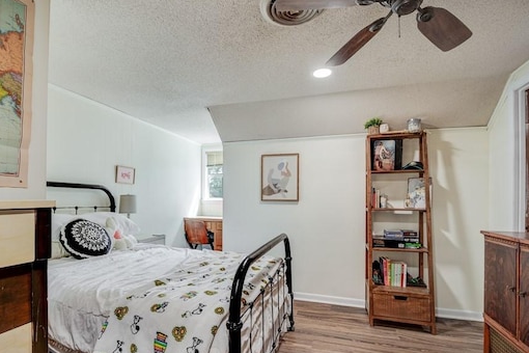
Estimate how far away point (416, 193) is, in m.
3.113
